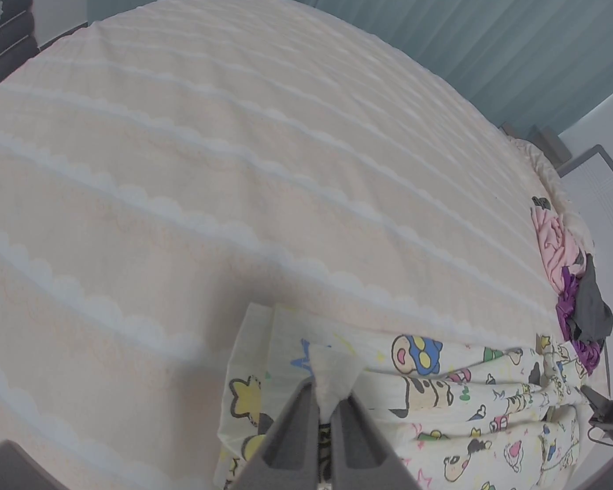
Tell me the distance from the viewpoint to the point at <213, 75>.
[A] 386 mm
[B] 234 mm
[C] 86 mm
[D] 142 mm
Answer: B
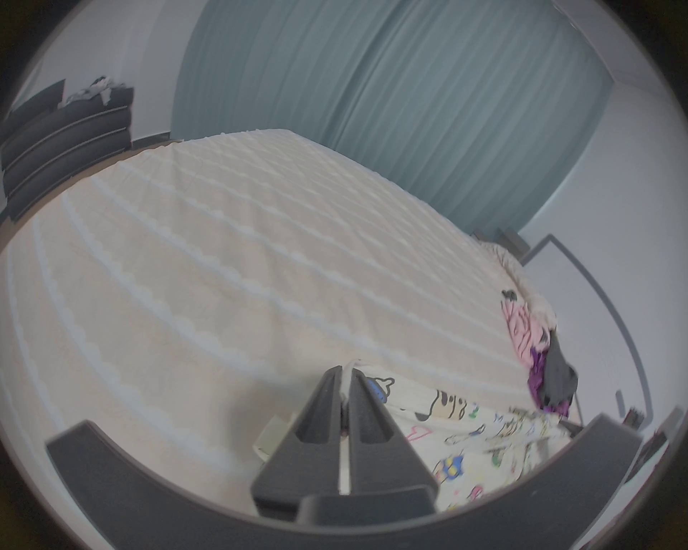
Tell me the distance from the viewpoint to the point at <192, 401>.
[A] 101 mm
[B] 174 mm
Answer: A
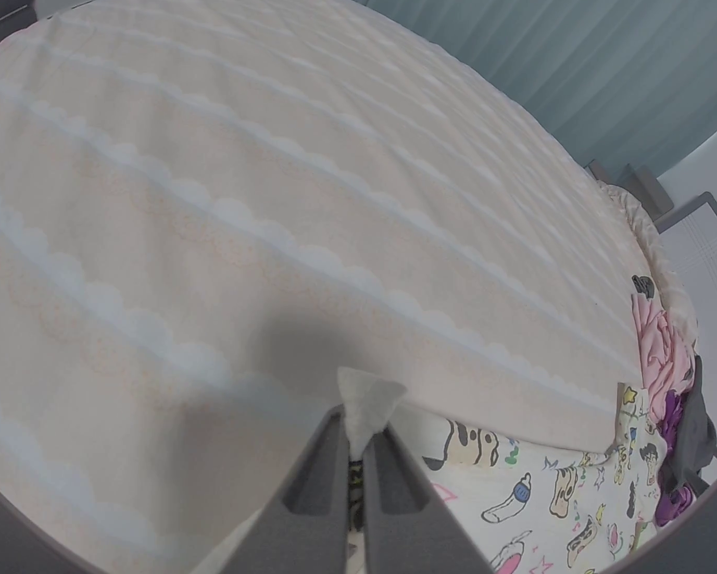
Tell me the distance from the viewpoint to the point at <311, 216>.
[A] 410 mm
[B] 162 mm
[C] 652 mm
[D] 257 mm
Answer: B
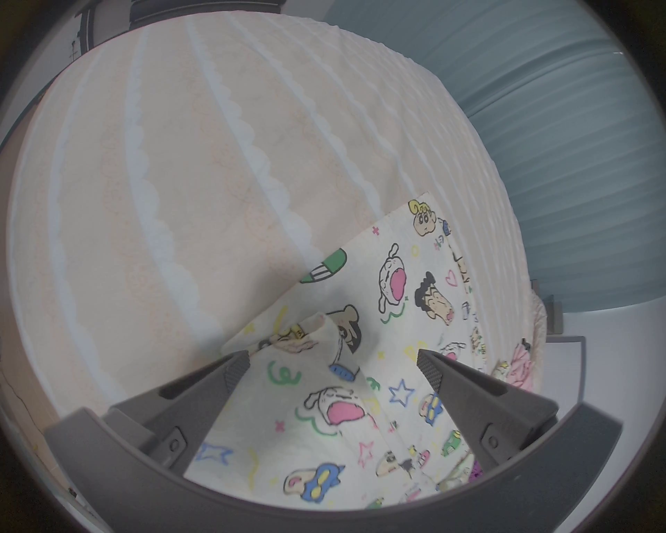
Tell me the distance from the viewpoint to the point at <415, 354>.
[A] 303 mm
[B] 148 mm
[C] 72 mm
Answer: B
